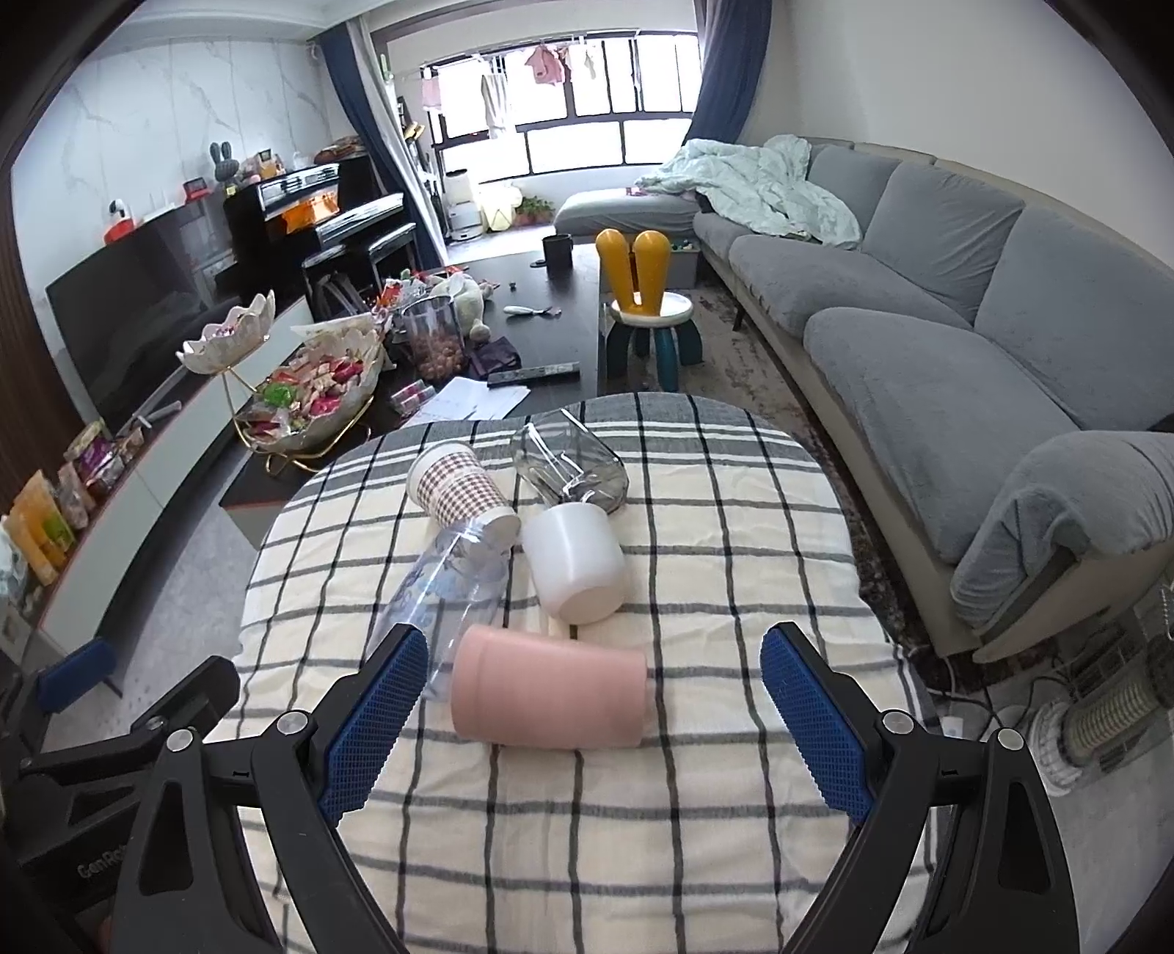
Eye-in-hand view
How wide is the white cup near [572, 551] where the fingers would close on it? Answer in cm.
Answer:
A grasp on the white cup near [572, 551] requires a jaw opening of about 6.2 centimeters.
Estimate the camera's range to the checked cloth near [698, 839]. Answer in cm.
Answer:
The camera sees the checked cloth near [698, 839] at a depth of 20.9 centimeters.
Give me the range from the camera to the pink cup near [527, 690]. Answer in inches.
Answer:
Along the camera's viewing axis, the pink cup near [527, 690] is 9.0 inches out.
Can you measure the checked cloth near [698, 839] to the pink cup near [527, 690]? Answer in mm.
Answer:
The checked cloth near [698, 839] and the pink cup near [527, 690] are 139 millimeters apart.
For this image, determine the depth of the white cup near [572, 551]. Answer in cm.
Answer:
The range from the camera to the white cup near [572, 551] is 30.0 centimeters.
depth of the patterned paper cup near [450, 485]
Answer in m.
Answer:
The z-distance from the camera to the patterned paper cup near [450, 485] is 0.353 meters.
